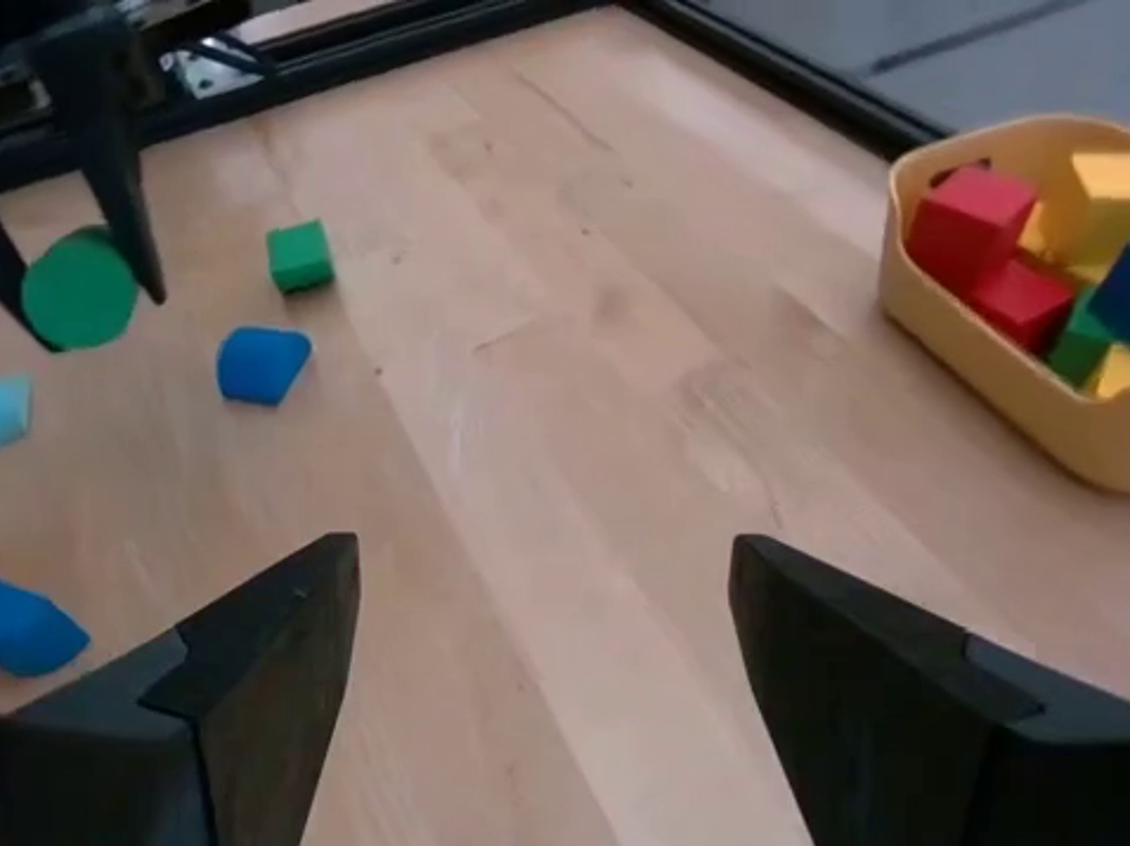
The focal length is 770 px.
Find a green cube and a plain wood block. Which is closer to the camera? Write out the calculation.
Green cube: at (296, 244), depth ≈ 39.3 cm
Plain wood block: at (975, 209), depth ≈ 27.9 cm
Comparison: 27.9 < 39.3
Answer: plain wood block
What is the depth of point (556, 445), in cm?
31.2
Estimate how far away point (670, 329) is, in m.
0.349
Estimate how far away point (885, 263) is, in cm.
31.7
